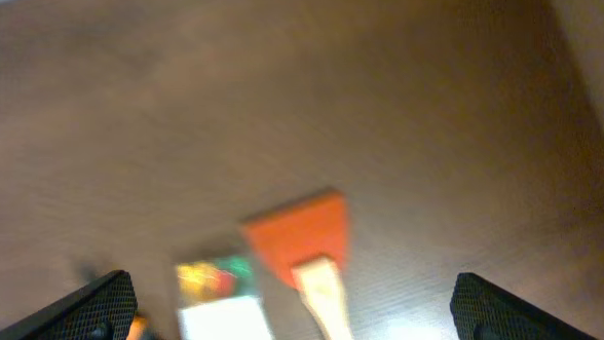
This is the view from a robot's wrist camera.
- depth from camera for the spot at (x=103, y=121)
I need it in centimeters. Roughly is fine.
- 31 centimeters, roughly.
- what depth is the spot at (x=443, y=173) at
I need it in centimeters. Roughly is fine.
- 35 centimeters or so.
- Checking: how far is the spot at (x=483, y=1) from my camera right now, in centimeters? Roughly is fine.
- Approximately 38 centimeters.
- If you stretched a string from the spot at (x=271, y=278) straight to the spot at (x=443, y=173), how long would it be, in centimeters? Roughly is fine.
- Best guess: 21 centimeters.
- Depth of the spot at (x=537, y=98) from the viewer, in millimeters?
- Looks like 374 millimeters.
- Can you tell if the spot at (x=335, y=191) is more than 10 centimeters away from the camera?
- Yes
